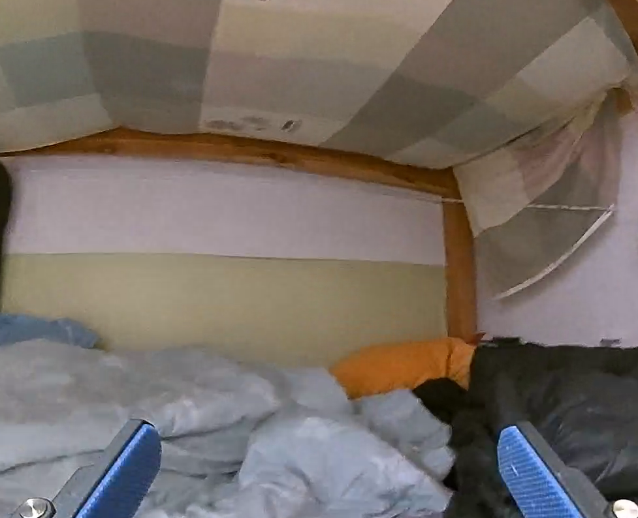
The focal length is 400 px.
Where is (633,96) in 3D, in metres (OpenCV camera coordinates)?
(0.702, -0.399, 0.649)

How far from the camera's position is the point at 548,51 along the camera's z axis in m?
0.604

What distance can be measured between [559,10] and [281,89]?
1.833 ft

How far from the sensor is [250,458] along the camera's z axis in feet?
2.136

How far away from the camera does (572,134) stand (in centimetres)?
86.3

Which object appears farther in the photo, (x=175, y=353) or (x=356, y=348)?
(x=356, y=348)

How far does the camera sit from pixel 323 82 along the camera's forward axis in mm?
761

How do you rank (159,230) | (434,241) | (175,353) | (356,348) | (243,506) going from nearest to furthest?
(243,506), (175,353), (159,230), (356,348), (434,241)

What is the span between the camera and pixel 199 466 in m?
0.656

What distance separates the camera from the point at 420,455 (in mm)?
681

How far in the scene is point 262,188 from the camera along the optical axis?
1217mm

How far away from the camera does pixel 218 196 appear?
45.80 inches

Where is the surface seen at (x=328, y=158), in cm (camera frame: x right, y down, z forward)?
(3.0, -32.2, 125.6)

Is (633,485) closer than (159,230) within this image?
Yes

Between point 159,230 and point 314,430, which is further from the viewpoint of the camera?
point 159,230

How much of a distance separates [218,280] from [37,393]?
0.610 meters

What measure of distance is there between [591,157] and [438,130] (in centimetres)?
40.7

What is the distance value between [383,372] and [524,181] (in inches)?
26.69

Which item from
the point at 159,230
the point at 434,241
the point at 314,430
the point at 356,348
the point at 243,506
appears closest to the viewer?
the point at 243,506

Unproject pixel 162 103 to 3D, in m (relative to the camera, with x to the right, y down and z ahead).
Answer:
(-0.351, -0.362, 0.820)

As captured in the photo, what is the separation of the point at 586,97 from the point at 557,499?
38.41 inches

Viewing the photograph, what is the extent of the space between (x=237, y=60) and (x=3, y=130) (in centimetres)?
64.4

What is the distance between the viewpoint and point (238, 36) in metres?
0.596
